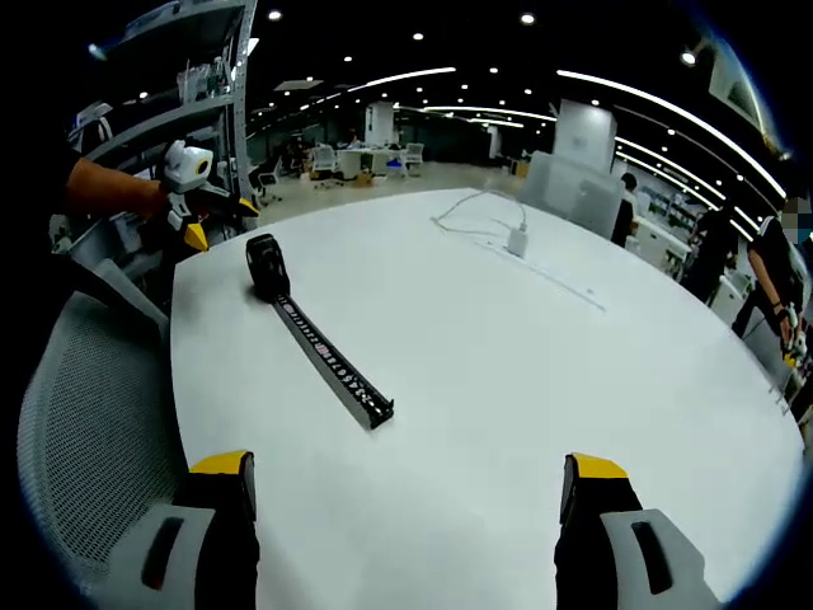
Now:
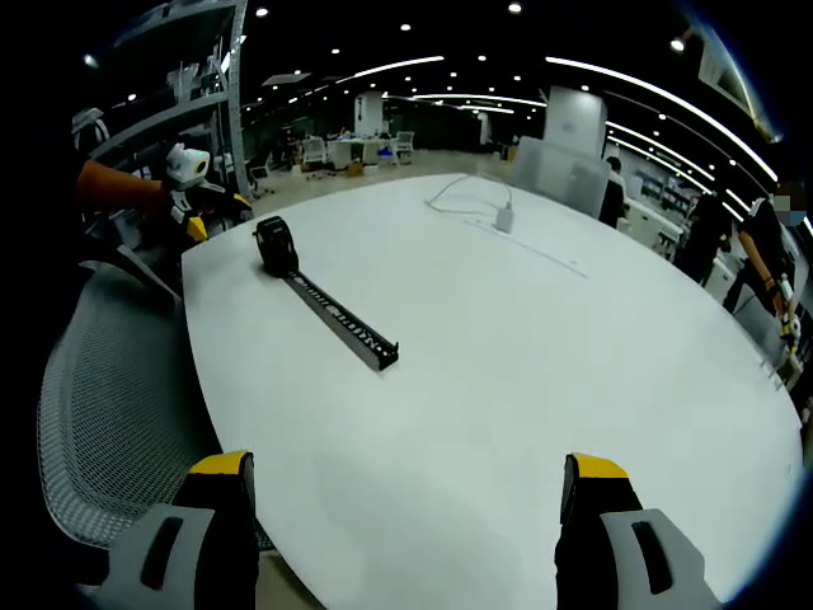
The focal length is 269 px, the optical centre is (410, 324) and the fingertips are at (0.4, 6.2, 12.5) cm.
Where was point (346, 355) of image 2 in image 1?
[335, 404]
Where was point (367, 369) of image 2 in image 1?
[358, 425]
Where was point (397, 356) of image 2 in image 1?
[392, 413]
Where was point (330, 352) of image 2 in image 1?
[319, 396]
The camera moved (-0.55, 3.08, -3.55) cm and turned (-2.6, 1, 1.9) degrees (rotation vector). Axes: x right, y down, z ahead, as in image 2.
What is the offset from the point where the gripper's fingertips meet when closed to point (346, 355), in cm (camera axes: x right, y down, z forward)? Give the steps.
Same point in image 1: (335, 404)
Lens distortion: too large to triangulate
Depth ≈ 26.4 cm
Right of the camera = (x - centre x) × depth / focal length = (346 - 410) × 26.4 / 269 = -6.3 cm
Down from the camera = (y - centre y) × depth / focal length = (355 - 324) × 26.4 / 269 = 3.0 cm
Offset = (right, down, depth) - fingertips = (-6.3, 3.0, 26.4) - (0.4, 6.2, 12.5) = (-6.7, -3.2, 13.9) cm
Between the fingers? no
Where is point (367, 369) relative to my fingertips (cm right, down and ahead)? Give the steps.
Same point in image 1: (358, 425)
Lens distortion: too large to triangulate
Depth ≈ 25.3 cm
Right of the camera = (x - centre x) × depth / focal length = (367 - 410) × 25.3 / 269 = -4.0 cm
Down from the camera = (y - centre y) × depth / focal length = (369 - 324) × 25.3 / 269 = 4.2 cm
Offset = (right, down, depth) - fingertips = (-4.0, 4.2, 25.3) - (0.4, 6.2, 12.5) = (-4.4, -2.0, 12.8) cm
Between the fingers? no
